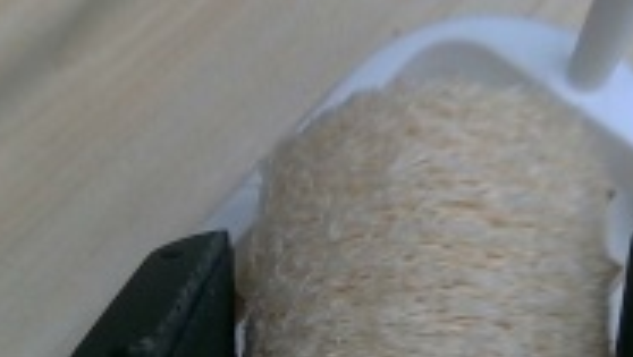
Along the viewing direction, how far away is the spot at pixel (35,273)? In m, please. 0.138 metres
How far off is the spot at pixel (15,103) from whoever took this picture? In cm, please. 15.3 centimetres
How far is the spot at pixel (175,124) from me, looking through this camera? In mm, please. 149 millimetres
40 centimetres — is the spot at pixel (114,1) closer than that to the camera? yes
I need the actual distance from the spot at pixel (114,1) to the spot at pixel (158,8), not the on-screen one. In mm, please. 10 millimetres
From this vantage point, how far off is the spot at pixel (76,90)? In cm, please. 15.3 centimetres
